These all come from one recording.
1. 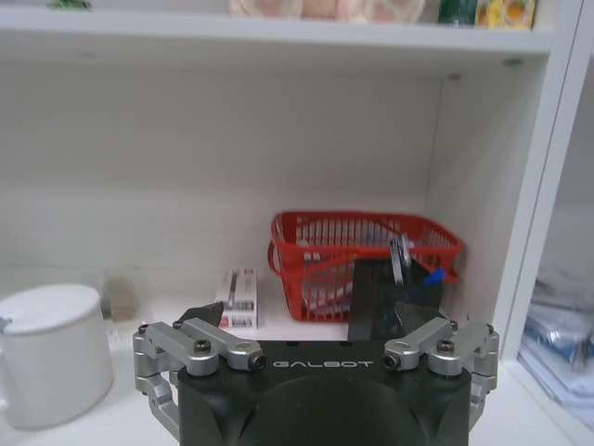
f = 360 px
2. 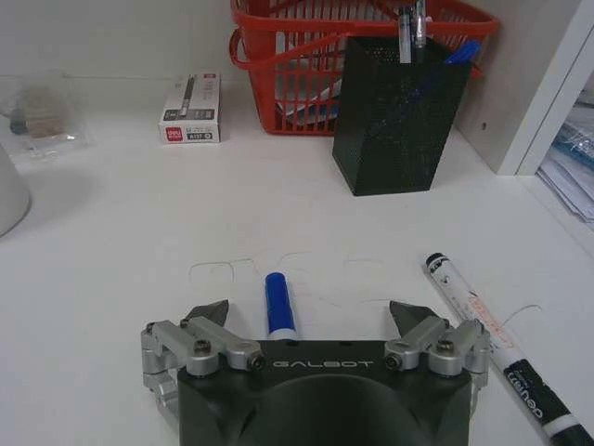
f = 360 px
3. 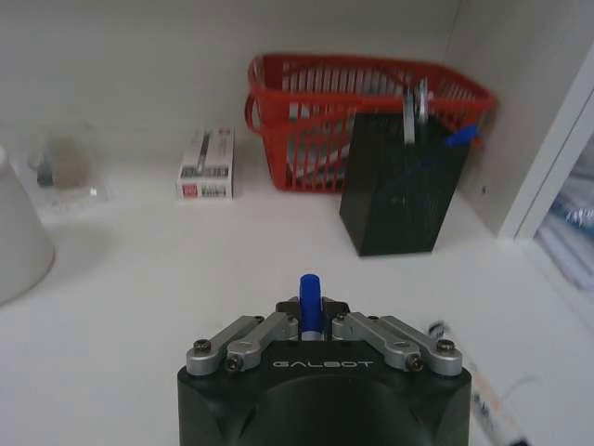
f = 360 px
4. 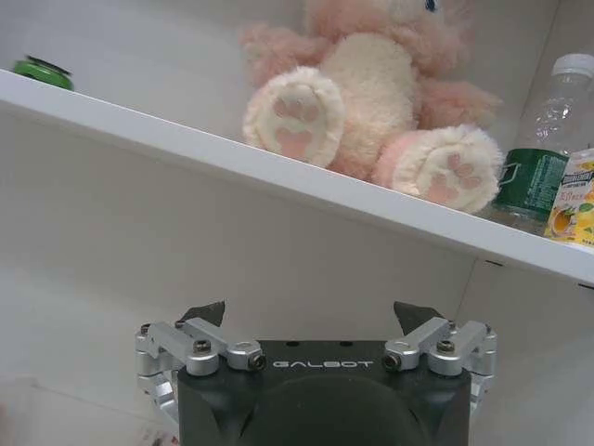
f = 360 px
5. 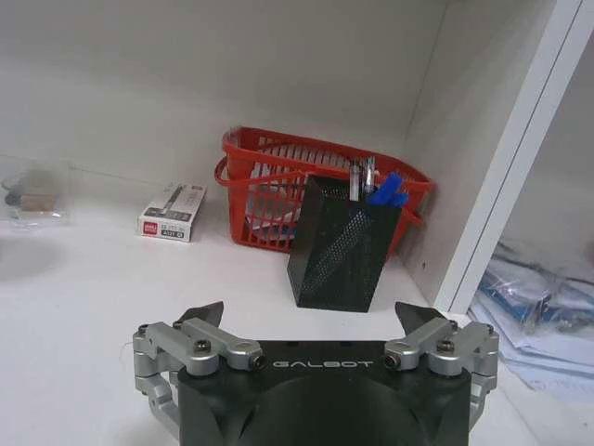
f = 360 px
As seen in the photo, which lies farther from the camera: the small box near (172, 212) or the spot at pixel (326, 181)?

The small box near (172, 212).

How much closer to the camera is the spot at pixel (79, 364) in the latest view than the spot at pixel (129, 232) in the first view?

15.2 inches.

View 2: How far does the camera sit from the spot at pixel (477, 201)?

12.3 inches.

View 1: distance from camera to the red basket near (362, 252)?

16.7 inches.

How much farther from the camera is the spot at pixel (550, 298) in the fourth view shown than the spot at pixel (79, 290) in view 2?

3.8 inches.

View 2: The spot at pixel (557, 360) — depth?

8.0 inches.

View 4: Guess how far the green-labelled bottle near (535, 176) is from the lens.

12.5 inches.

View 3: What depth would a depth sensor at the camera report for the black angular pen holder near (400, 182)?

11.2 inches.

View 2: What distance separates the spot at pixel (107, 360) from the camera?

7.6 inches.

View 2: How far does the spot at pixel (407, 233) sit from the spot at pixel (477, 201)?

3.3 inches.

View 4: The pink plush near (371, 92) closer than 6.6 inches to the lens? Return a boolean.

False

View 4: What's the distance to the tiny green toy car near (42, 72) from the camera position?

10.5 inches.

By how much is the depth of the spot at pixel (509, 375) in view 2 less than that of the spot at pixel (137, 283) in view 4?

10.9 inches.

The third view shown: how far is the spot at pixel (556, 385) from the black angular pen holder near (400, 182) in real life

6.7 inches.

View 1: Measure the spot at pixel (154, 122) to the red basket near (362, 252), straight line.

15.0 inches.

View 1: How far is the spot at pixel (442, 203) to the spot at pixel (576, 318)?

8.5 inches.

